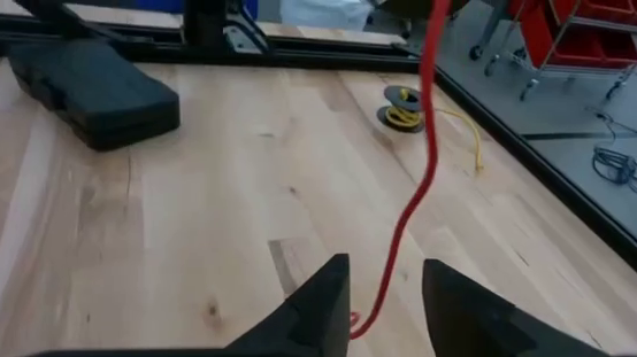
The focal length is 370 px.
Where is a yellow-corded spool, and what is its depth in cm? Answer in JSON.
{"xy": [403, 113], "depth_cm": 48.7}
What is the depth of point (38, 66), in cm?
35.1
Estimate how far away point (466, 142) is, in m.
0.509
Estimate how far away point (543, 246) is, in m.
0.383
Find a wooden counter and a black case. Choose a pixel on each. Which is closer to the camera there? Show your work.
Wooden counter: pixel (213, 218), depth ≈ 31.3 cm
Black case: pixel (93, 77), depth ≈ 35.9 cm
Compare the depths: 31.3 < 35.9
Closer to the camera: wooden counter
